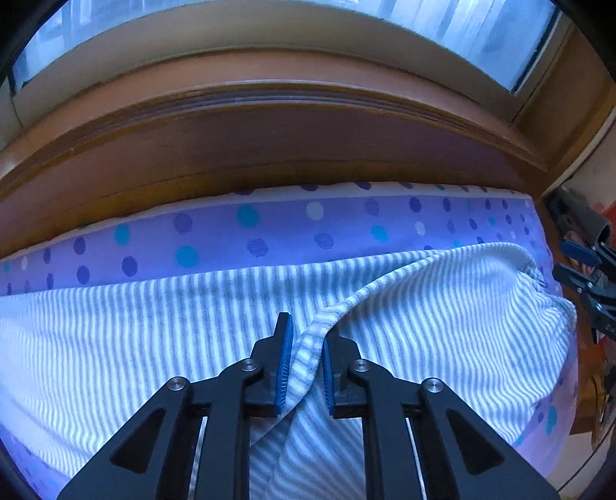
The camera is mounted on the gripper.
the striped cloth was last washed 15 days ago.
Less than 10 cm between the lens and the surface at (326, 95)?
Nope
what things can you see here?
a black gripper, a striped cloth, a dotted purple sheet, a wooden ledge, a window and some dark equipment on the right.
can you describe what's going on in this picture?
a black two-fingered gripper is pinching a fold of striped cloth that's spread over a purple surface with dots on it. behind it there's a brown wooden ledge with a window above. part of some other dark equipment shows at the right edge.
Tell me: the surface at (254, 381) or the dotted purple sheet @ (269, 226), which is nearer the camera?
The surface at (254, 381)
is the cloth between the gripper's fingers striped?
yes, it's striped
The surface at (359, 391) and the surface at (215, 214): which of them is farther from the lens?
The surface at (215, 214)
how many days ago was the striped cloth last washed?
it was last washed 15 days ago.
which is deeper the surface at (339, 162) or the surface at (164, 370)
The surface at (339, 162)
